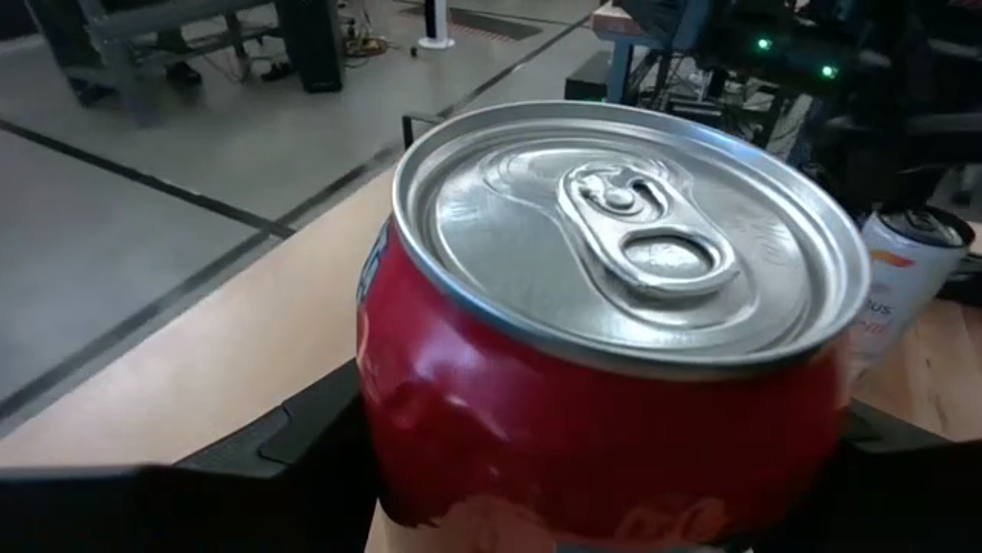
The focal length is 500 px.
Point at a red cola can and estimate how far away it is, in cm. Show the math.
Location: (616, 283)
Endpoints: (358, 327), (846, 327)
Size in the image = 846 - 358 = 488 px
Physical size ≈ 6.4 cm
Distance = focal length × physical size / size in the image = 500 × 6.4 / 488 = 6.6 cm
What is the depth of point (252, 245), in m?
1.972
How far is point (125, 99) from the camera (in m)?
2.803
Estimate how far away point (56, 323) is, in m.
1.626
